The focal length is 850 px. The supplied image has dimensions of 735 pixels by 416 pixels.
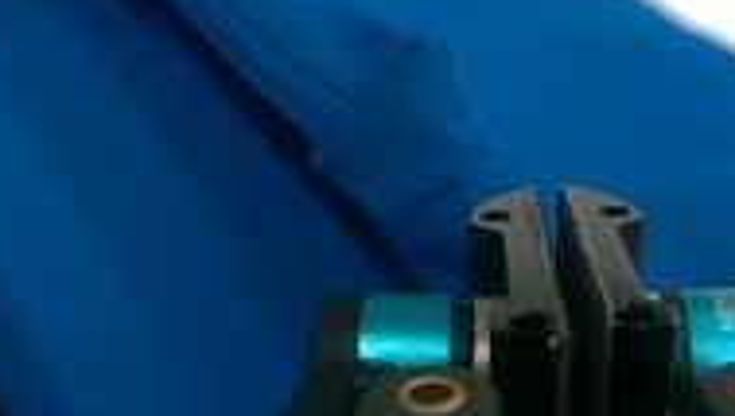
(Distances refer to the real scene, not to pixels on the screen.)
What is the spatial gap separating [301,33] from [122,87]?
4.7cm

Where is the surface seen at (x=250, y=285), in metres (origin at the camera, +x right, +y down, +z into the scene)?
(-0.022, 0.015, 0.167)

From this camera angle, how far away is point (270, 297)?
165 mm

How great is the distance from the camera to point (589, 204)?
10.8 cm

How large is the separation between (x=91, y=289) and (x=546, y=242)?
0.101 m

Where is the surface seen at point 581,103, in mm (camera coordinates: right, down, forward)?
(50, -24, 195)

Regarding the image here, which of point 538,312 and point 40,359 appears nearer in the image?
point 538,312

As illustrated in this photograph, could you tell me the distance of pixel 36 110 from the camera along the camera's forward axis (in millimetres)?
199

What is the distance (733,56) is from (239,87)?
119mm

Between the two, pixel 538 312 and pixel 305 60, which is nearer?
pixel 538 312

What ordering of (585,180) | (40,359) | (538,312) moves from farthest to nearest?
(585,180) → (40,359) → (538,312)

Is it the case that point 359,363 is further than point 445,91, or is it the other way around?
point 445,91

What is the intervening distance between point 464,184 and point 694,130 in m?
0.067

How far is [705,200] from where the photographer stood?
0.176 m

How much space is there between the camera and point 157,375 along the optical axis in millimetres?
153

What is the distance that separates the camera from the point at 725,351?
84 millimetres

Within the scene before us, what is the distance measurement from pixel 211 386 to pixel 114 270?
36 millimetres

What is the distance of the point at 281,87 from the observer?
0.179 meters

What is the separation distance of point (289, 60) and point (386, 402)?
0.387 ft

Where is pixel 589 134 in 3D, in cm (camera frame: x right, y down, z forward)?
(5.1, -1.7, 18.9)

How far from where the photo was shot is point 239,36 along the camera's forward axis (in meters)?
0.187

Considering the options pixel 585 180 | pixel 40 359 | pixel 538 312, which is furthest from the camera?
pixel 585 180

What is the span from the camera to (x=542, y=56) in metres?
0.206
